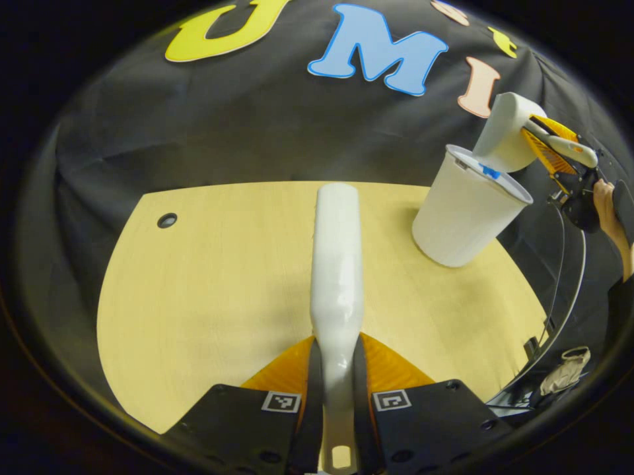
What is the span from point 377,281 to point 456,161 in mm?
307

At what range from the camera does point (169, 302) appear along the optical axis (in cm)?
29.8

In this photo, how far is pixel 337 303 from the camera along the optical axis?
11.8 cm

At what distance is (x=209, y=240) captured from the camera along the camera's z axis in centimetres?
41.5

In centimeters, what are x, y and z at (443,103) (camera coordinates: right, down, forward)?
(39.5, -50.0, 45.9)

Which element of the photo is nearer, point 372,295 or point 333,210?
point 333,210

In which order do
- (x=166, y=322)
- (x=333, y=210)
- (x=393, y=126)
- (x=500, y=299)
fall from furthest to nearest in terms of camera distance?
(x=393, y=126), (x=500, y=299), (x=166, y=322), (x=333, y=210)

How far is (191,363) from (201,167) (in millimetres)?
528

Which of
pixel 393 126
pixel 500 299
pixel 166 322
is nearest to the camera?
pixel 166 322

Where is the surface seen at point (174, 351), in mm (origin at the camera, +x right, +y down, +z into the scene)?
(-238, 206, 237)

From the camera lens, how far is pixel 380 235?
493 millimetres

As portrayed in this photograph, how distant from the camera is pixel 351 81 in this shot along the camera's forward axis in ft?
1.291

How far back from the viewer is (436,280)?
41.2 centimetres

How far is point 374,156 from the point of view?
1.943 ft

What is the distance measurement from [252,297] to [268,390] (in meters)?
0.286

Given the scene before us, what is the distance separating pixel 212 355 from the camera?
249 mm

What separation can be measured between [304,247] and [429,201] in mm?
298

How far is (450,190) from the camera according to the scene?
339 mm

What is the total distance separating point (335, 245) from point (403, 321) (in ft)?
0.974

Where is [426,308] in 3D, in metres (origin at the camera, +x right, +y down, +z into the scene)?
(0.214, 0.160, 0.356)

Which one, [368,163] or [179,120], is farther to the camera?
[368,163]

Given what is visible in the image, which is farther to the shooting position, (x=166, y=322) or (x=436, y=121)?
(x=436, y=121)

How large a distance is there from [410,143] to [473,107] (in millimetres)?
325
